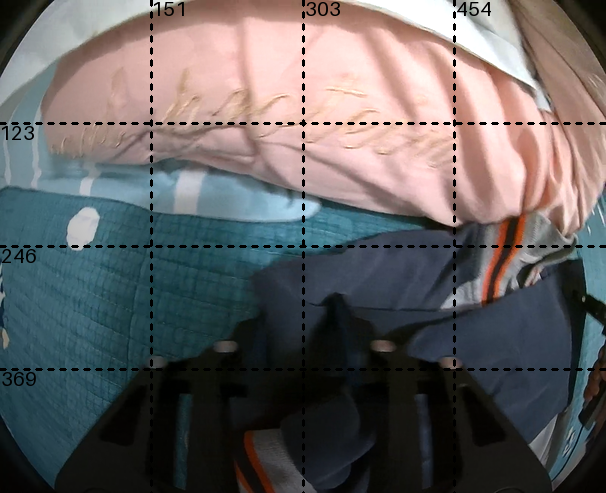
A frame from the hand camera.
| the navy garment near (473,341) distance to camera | 4.5 inches |
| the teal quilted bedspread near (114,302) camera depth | 4.2 inches |
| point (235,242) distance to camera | 5.0 inches |
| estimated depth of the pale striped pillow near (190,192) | 5.2 inches |
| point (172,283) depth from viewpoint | 4.5 inches |
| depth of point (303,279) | 4.6 inches |
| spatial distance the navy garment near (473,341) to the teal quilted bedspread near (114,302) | 9.2 inches |
